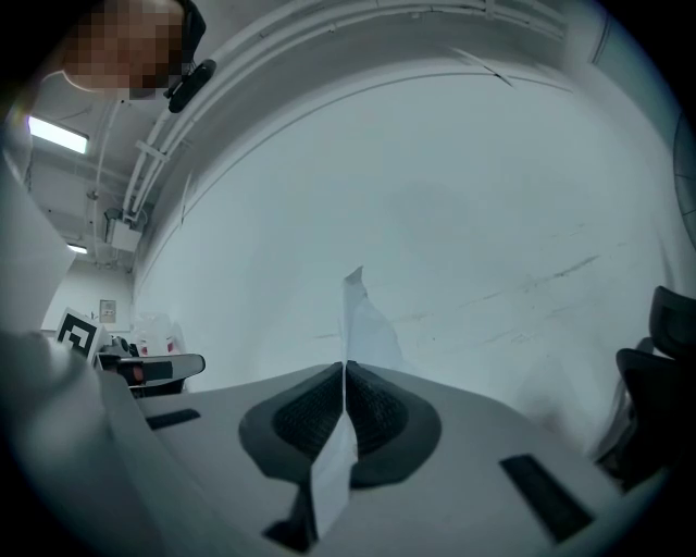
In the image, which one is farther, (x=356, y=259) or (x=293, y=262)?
(x=293, y=262)

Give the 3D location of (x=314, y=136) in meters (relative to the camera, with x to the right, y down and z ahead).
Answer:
(-0.147, -0.667, 0.608)

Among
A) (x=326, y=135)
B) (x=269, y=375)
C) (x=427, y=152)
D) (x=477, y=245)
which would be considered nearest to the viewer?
(x=477, y=245)

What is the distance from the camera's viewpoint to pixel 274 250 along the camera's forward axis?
1.894ft

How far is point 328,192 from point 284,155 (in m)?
0.405

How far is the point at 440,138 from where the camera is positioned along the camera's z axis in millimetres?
419

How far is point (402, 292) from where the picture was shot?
41.1 cm

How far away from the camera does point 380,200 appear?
0.465 meters

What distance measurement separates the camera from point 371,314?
1.408ft

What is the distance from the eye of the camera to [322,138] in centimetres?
59.0

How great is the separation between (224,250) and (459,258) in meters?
0.961

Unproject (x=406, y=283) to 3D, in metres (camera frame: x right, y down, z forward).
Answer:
(0.155, 0.008, 0.411)

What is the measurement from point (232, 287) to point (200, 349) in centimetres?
48.8

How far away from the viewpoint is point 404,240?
427 mm

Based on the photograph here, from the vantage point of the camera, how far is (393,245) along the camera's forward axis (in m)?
0.436

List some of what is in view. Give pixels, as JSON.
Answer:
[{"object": "sheet", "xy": [365, 327]}]

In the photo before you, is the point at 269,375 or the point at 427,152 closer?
the point at 427,152

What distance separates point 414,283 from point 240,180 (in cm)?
103.4
